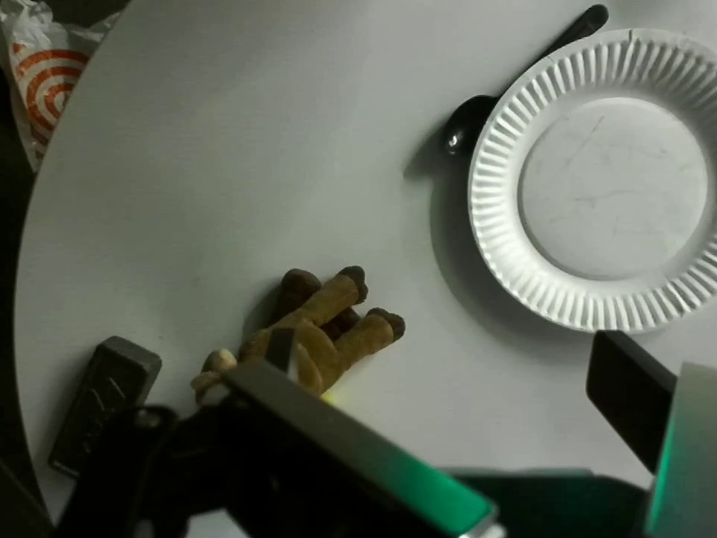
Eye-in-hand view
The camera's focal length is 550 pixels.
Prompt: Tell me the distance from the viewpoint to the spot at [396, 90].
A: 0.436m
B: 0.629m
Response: A: 0.436m

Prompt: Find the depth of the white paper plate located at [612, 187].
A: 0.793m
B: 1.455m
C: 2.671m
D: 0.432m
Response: D: 0.432m

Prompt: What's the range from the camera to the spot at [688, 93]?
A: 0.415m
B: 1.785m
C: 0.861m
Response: A: 0.415m

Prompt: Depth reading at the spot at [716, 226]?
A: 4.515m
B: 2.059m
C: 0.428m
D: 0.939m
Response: C: 0.428m

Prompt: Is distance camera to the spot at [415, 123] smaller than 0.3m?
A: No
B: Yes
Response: A: No

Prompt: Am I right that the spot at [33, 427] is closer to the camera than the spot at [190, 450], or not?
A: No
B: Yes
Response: A: No

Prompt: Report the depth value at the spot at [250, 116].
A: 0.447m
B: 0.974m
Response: A: 0.447m

